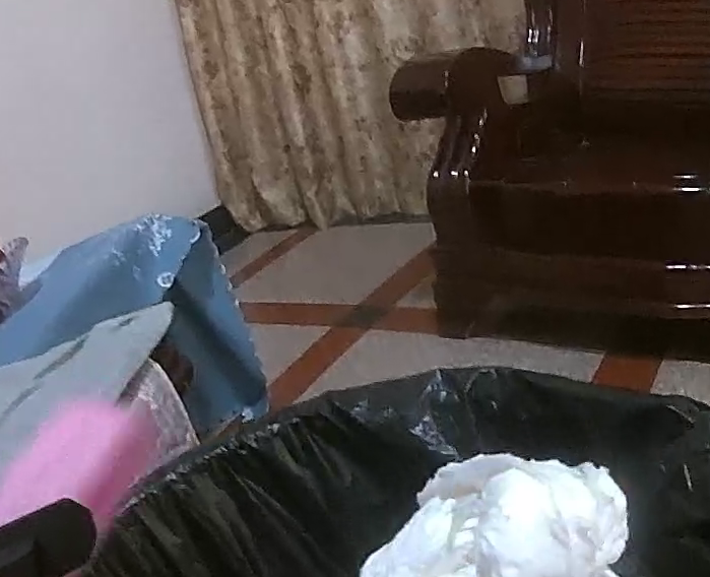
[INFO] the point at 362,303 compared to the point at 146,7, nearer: the point at 362,303
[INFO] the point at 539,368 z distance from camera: 1.21m
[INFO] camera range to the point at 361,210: 2.45m
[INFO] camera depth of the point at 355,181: 2.41m
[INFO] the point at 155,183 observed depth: 2.51m
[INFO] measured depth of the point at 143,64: 2.42m
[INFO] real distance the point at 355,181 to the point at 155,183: 0.83m
